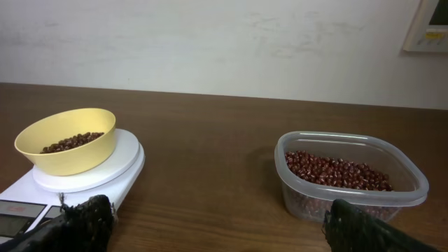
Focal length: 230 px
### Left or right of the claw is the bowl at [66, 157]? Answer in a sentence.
To grasp the bowl at [66, 157], the jaws have to slide left.

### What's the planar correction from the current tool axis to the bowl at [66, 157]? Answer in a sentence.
The alignment correction needed for the bowl at [66, 157] in the gripper's frame is 18.6 cm left and 7.6 cm down.

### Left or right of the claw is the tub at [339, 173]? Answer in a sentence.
To grasp the tub at [339, 173], the jaws have to slide right.

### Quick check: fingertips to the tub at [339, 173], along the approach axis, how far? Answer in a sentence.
Only counting the approach direction, the tub at [339, 173] is forward of the fingertip plane by 18.5 cm.

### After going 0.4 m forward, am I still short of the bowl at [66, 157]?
no

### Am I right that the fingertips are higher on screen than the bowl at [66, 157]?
No.

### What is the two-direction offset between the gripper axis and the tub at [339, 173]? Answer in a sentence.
The alignment correction needed for the tub at [339, 173] in the tool frame is 16.1 cm right and 11.8 cm down.

